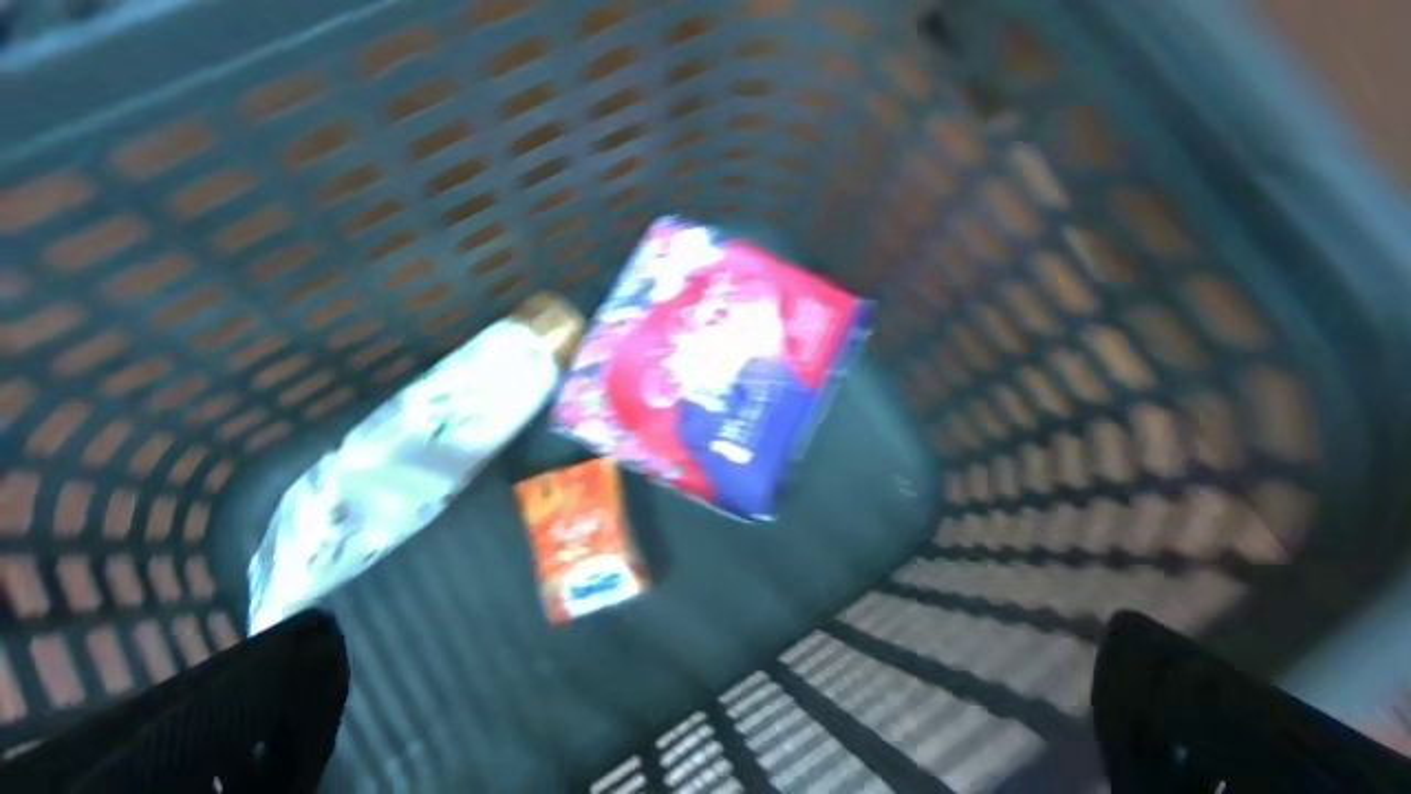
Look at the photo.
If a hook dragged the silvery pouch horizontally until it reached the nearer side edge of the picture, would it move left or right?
Left.
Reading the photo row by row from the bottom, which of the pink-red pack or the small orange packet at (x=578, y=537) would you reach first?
The small orange packet.
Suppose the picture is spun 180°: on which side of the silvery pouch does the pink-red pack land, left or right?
Left.
